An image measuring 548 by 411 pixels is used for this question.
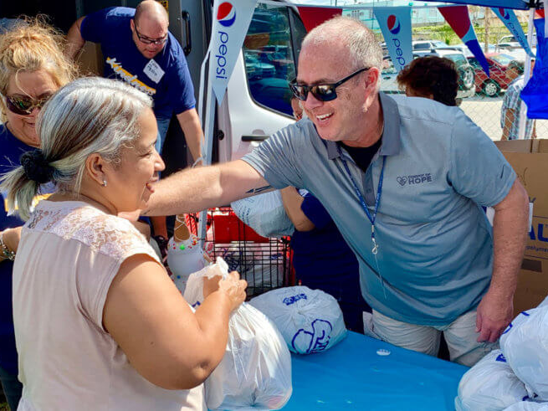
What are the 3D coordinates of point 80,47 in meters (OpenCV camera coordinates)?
(-1.52, -1.25, 3.99)

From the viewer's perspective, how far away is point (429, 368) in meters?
1.99

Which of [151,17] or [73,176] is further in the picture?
[151,17]

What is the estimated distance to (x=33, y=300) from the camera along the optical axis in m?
1.07

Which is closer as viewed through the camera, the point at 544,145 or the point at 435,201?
the point at 435,201

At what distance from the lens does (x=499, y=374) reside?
153 cm

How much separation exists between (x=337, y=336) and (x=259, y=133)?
2.85m

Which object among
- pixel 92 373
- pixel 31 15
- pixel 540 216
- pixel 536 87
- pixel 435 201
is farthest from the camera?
pixel 31 15

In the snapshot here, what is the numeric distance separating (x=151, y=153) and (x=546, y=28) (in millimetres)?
3622

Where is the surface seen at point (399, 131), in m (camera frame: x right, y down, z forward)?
(0.46, -0.28, 1.89)

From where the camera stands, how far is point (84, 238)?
1053 millimetres

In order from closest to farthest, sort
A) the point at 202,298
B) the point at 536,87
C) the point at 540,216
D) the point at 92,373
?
the point at 92,373 < the point at 202,298 < the point at 540,216 < the point at 536,87

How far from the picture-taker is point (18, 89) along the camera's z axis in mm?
1745

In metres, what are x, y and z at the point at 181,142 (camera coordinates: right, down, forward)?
(-0.85, -0.58, 4.70)

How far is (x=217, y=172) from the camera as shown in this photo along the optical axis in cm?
204

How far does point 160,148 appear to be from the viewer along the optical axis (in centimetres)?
388

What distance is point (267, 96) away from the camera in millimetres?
4777

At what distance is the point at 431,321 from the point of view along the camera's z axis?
2.09m

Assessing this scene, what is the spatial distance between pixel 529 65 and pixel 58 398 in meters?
4.62

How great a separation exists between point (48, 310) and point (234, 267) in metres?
2.06

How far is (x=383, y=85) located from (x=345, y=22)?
11.2 m

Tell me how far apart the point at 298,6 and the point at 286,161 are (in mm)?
3305

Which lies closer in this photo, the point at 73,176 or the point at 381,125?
the point at 73,176
